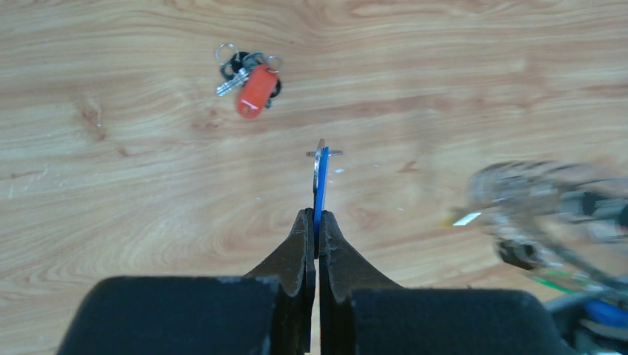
- What is the length of the red-headed key at its widest or tallest, whichever is longer (cm)? Return JSON.
- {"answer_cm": 4.9}
- How far into the scene is the red-headed key, counting from the camera (cm)? Return JSON.
- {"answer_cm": 27.3}
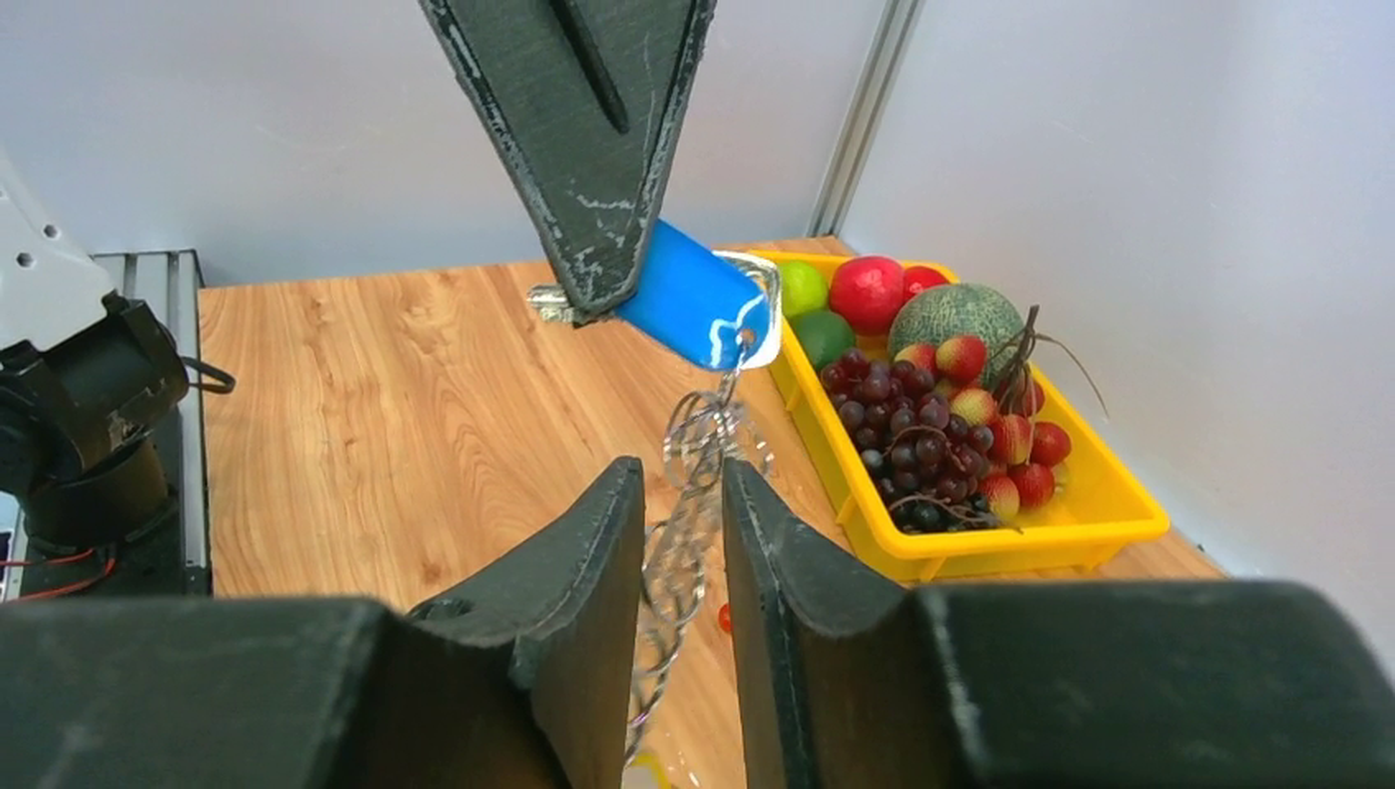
- How far into the scene is the blue key, counting from the camera (cm)? Return JSON.
- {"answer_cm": 14.6}
